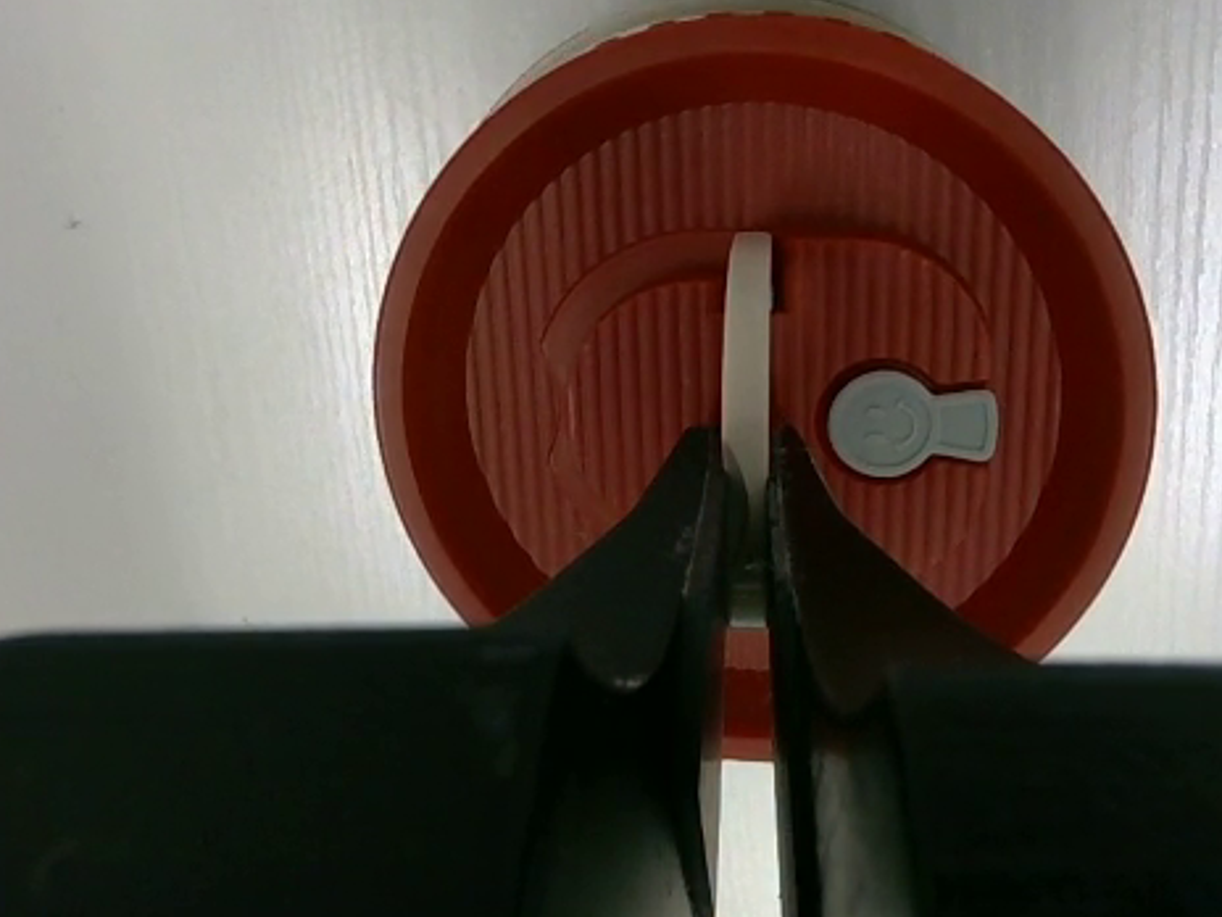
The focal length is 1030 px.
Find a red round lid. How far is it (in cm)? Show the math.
Pixel: (946, 251)
Edges: (384, 302), (1149, 349)
Size in the image = √((1149 - 384)² + (349 - 302)²) = 766 px
True size ≈ 10.8 cm
Distance = focal length × true size / size in the image = 1030 × 10.8 / 766 = 14.5 cm
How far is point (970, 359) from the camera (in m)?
0.15
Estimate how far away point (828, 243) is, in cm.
14.3
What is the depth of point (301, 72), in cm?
22.1
